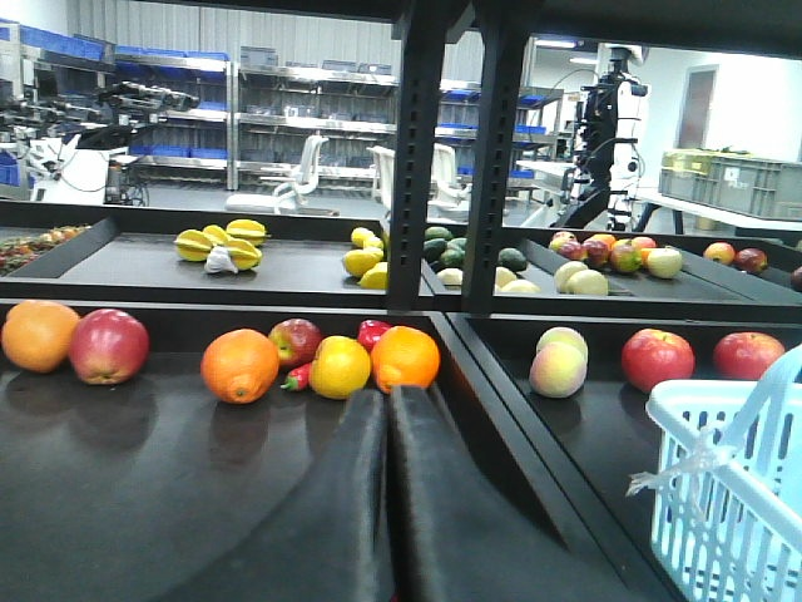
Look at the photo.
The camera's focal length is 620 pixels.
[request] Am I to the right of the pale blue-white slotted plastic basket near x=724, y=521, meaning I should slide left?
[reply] no
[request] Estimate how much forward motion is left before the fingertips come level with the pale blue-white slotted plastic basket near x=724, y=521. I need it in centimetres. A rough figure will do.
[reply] 23
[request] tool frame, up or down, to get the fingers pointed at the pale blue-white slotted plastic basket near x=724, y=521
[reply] down
